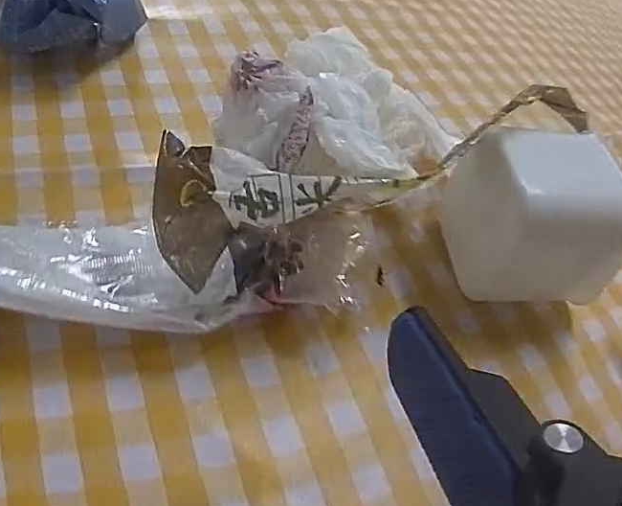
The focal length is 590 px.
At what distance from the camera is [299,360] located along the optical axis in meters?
0.190

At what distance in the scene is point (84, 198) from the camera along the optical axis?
204 millimetres

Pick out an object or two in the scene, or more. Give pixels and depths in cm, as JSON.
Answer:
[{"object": "crumpled white tissue", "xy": [343, 96], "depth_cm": 19.6}, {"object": "white plastic cup", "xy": [539, 216], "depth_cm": 19.5}, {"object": "gold strip", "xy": [252, 211], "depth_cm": 16.4}]

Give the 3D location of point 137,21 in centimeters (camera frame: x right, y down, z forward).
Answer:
(-8.4, -11.4, 26.6)

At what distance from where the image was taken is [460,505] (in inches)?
3.46

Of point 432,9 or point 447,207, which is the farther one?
point 432,9

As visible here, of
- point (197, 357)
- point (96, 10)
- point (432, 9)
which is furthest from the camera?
point (432, 9)

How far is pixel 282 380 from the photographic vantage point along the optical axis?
0.602ft

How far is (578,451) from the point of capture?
0.077 meters

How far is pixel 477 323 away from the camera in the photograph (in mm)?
223

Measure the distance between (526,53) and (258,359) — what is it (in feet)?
1.129

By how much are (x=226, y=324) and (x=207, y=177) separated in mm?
52

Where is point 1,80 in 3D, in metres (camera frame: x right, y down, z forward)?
(-0.139, -0.077, 0.232)

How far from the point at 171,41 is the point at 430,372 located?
0.806 feet

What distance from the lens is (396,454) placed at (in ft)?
0.586

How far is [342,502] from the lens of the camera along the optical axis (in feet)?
0.536

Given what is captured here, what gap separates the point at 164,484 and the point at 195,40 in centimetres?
23.0

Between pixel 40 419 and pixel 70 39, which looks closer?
pixel 40 419
